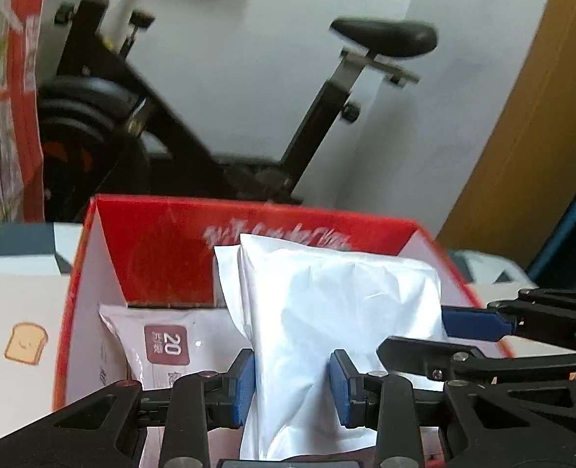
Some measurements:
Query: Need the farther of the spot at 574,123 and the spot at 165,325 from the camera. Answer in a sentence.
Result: The spot at 574,123 lies farther out.
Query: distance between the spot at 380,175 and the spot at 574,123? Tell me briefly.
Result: Roughly 60.1 cm.
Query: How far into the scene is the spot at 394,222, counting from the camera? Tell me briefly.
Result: 34.6 cm, roughly.
